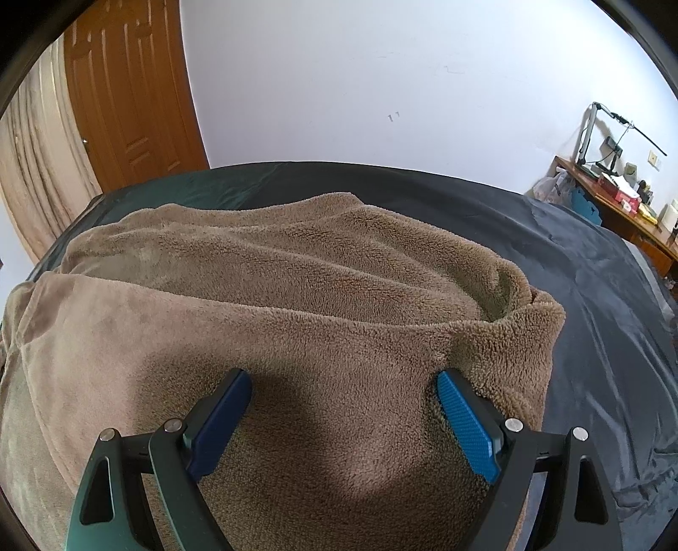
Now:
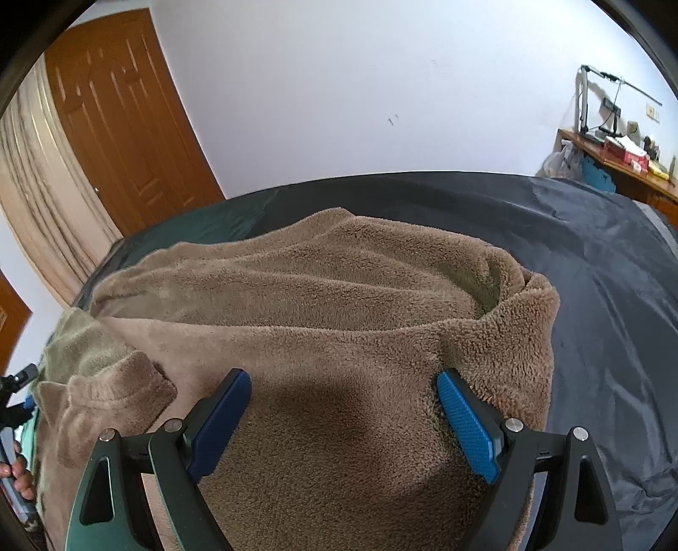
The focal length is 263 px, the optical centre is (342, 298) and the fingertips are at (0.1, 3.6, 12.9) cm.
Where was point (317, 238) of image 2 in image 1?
[324, 220]
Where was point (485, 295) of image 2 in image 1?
[490, 303]
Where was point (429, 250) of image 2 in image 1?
[440, 251]
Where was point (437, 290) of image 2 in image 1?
[445, 291]
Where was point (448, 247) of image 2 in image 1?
[460, 251]
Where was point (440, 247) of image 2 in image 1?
[452, 250]
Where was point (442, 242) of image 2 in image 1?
[455, 245]
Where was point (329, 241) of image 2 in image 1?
[337, 225]
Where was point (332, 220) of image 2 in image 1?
[341, 204]
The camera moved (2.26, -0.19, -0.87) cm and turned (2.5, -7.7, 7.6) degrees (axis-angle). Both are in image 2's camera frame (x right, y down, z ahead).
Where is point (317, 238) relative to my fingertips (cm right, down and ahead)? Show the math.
Same point in image 1: (324, 220)
Lens distortion: small
Without the rotation = (324, 220) rotated by (-2.5, 7.7, -7.6) degrees = (350, 233)
Parallax in x = 350 - 317 = 33 px
Pixels from centre = 350 - 342 = 8 px
Depth = (focal length * move right - pixels from centre * move ahead) / parallax = (263 * 2.26 - 8 * (-0.87)) / 33 = (594.38 - (-6.96)) / 33 = 601.34 / 33 = 18.2 cm
Right of the camera = (x - centre x) * depth / focal length = (317 - 342) * 18.2 / 263 = -1.7 cm
Down from the camera = (y - centre y) * depth / focal length = (238 - 298) * 18.2 / 263 = -4.2 cm
Offset = (right, down, depth) - fingertips = (-1.7, -4.2, 18.2) - (0.1, 3.6, 12.9) = (-1.8, -7.8, 5.3) cm
If I closed now, would that point be between the fingertips? no
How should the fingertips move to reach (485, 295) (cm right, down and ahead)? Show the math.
Same point in image 1: (490, 303)
Lens distortion: large, but it mostly cancels out here
Without the rotation = (490, 303) rotated by (-2.5, 7.7, -7.6) degrees = (541, 292)
Parallax in x = 541 - 485 = 56 px
Pixels from centre = 541 - 342 = 199 px
Depth = (focal length * move right - pixels from centre * move ahead) / parallax = (263 * 2.26 - 199 * (-0.87)) / 56 = (594.38 - (-173.13)) / 56 = 767.51 / 56 = 13.7 cm
Right of the camera: about 8.3 cm
Down from the camera: about -0.2 cm
Offset = (right, down, depth) - fingertips = (8.3, -0.2, 13.7) - (0.1, 3.6, 12.9) = (8.2, -3.8, 0.8) cm
If I closed now, would that point be between the fingertips? no
